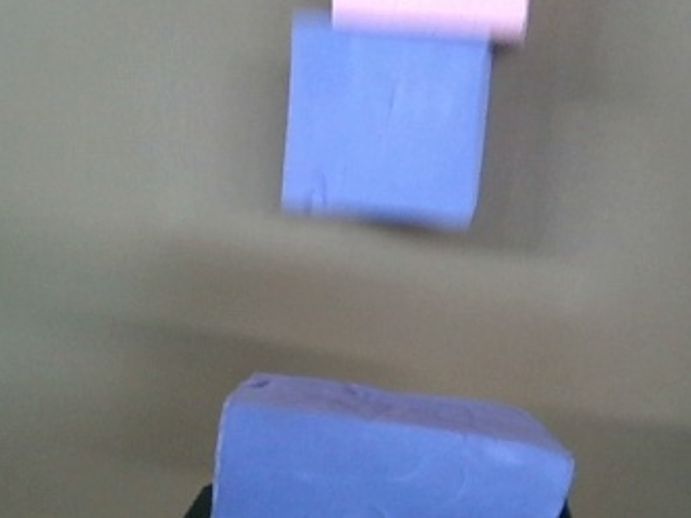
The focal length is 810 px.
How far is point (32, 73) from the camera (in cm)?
33.2
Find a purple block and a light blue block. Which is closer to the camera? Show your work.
Purple block: pixel (381, 514), depth ~ 12.7 cm
Light blue block: pixel (388, 109), depth ~ 25.4 cm
Comparison: 12.7 < 25.4
Closer to the camera: purple block
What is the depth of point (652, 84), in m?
0.296
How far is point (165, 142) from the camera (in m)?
0.330
